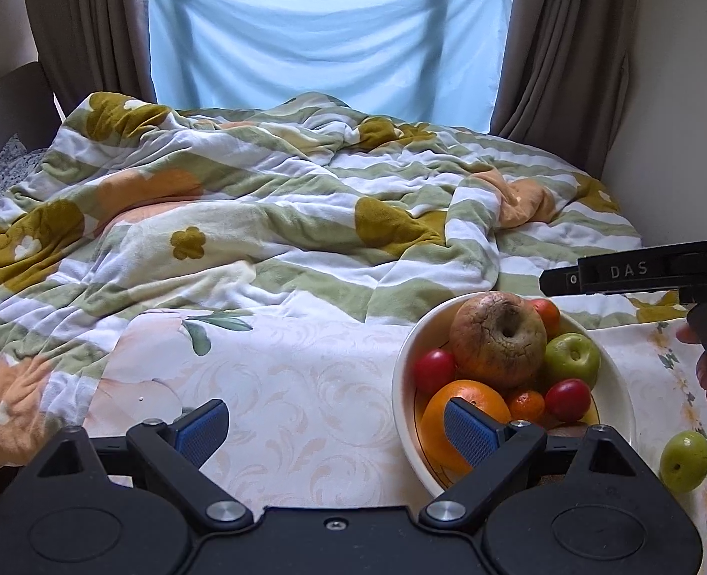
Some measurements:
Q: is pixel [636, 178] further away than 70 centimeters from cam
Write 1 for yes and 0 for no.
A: 1
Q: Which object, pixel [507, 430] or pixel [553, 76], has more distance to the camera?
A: I think pixel [553, 76].
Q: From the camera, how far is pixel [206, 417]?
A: Close to 12.0 centimeters.
